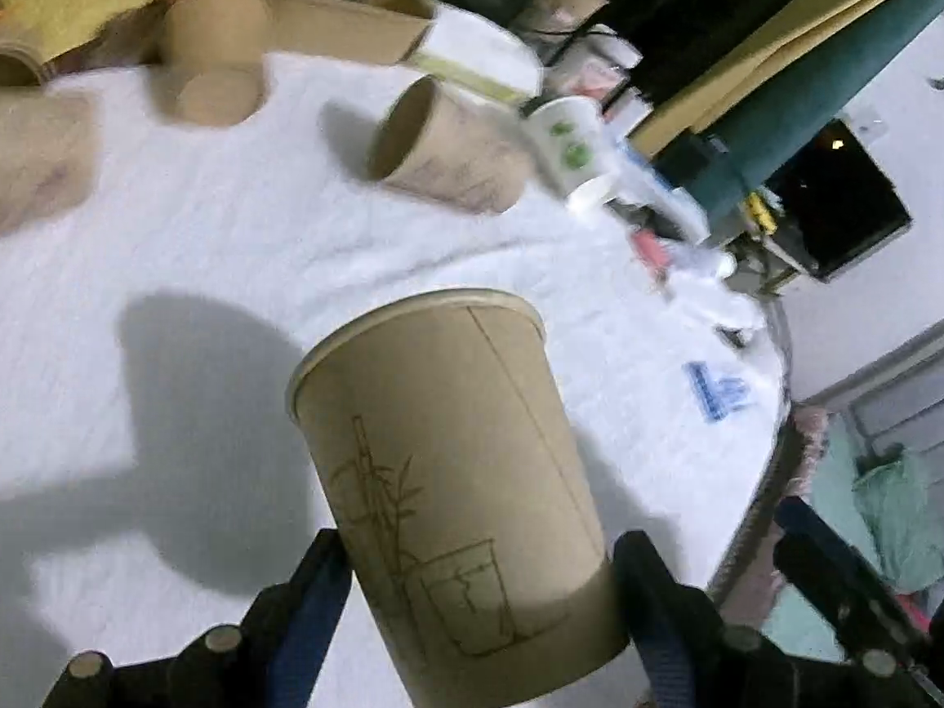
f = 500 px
Suppose a lens blur is added that grows stronger with distance from the camera. Which of the brown paper cup located at x=453, y=497 or the white cup located at x=567, y=150 would be less blurred?
The brown paper cup

Suppose a haze effect is added that grows stronger toward the bottom of the picture; which of the white cup located at x=567, y=150 or the brown paper cup located at x=453, y=497 looks hazier?
The brown paper cup

